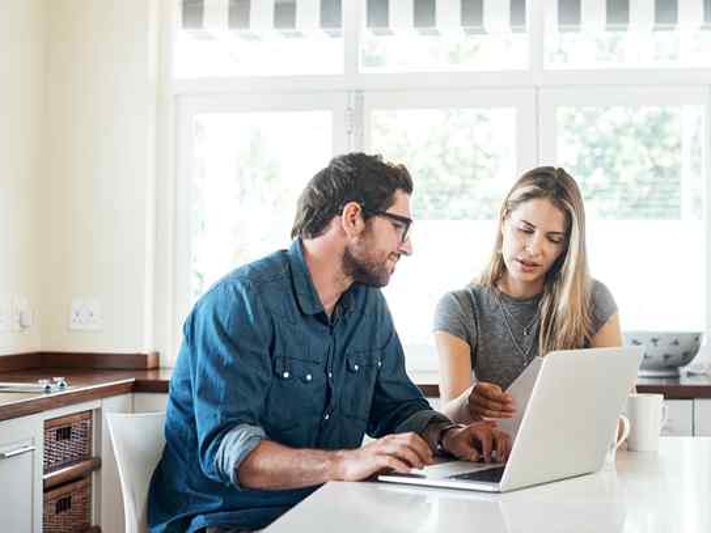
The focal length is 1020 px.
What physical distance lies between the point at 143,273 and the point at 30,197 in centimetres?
49

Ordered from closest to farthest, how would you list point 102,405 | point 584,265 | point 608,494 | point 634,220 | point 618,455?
point 608,494 < point 618,455 < point 584,265 < point 102,405 < point 634,220

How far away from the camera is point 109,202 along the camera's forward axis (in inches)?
150

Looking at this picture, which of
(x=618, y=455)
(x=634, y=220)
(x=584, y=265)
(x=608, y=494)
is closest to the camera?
(x=608, y=494)

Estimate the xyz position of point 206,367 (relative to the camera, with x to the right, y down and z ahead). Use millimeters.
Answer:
(-262, 177, 1788)

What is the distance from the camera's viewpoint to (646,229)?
12.1ft

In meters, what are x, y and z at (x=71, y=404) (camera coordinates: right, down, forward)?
(-0.81, 0.39, 2.90)

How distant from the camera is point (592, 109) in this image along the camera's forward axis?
3.75 meters

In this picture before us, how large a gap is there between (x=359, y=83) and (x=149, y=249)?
1005 mm

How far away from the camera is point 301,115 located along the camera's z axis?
3.88 m

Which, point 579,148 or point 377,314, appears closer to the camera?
point 377,314

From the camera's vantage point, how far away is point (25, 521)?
2.67m

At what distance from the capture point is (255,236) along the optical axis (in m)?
3.87

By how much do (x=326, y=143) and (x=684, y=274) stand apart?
1.40 m

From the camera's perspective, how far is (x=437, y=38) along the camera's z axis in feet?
12.6

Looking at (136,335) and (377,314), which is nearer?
(377,314)

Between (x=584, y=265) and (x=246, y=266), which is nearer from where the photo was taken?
(x=246, y=266)

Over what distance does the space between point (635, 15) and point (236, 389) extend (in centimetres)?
261

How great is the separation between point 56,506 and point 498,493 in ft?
5.87

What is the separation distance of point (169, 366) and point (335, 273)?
1.98 m

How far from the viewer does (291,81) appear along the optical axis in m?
3.85

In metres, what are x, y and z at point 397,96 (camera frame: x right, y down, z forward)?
(0.16, -0.64, 3.82)

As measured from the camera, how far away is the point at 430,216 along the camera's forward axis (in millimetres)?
3778
